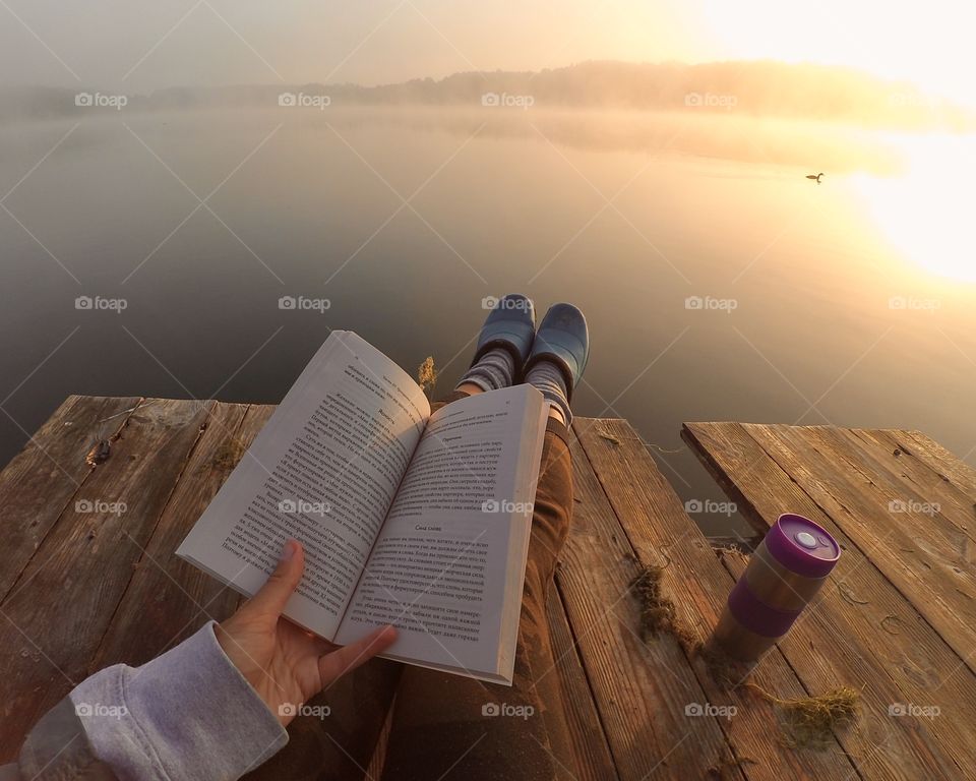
further back: the blue sneaker at x=562, y=343 or the travel mug - The blue sneaker.
lens-to-purple mug lid distance - 52.4 cm.
distance between the purple mug lid at x=802, y=546 and the travel mug at x=775, y=587 - 5.2 cm.
the point at x=850, y=640 z distance from camera - 68.7 cm.
camera-to-point at x=26, y=496 distance - 71.9 cm.
